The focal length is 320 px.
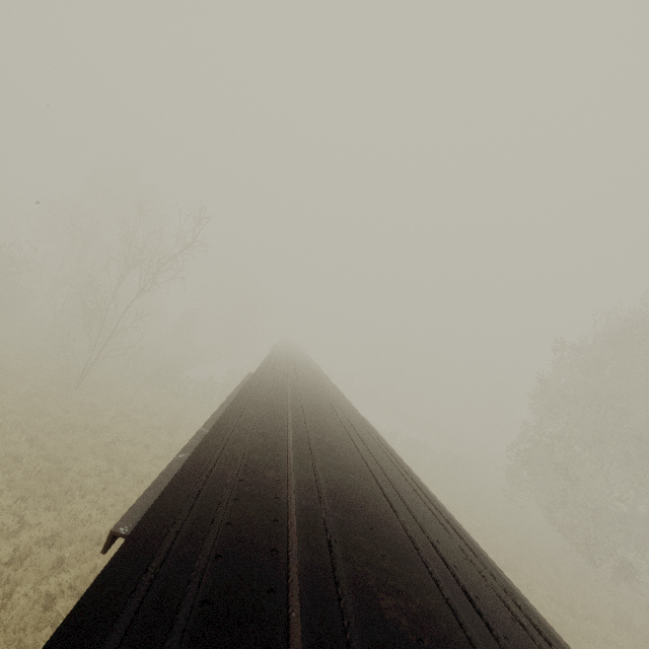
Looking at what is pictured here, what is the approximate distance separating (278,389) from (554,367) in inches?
846

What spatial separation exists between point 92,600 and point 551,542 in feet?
94.2

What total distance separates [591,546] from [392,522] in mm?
20711

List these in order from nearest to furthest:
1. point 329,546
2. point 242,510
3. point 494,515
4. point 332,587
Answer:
point 332,587 < point 329,546 < point 242,510 < point 494,515

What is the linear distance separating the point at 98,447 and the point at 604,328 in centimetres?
2761

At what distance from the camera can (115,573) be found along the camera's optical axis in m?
1.72

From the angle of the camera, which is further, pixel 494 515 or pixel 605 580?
pixel 494 515

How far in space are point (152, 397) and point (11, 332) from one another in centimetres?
1098

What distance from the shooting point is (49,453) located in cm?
1038

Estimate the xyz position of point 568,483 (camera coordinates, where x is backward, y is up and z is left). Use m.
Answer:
(-17.97, -8.79, -13.50)

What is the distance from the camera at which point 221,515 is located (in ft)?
7.73

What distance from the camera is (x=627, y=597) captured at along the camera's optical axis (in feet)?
59.3

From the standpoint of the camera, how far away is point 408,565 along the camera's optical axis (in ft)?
8.05

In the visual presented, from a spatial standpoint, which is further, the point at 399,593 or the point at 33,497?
the point at 33,497

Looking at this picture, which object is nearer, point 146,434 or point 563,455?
point 146,434

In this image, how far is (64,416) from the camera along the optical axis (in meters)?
13.4

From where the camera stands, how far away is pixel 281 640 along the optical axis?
1.54m

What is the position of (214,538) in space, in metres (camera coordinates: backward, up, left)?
(-2.10, -1.39, 0.71)

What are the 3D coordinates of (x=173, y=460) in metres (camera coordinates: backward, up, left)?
(-3.10, -1.30, 1.44)

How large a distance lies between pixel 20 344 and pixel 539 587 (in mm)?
29947

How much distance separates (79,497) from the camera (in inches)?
363

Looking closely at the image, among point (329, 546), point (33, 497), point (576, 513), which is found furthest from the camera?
point (576, 513)
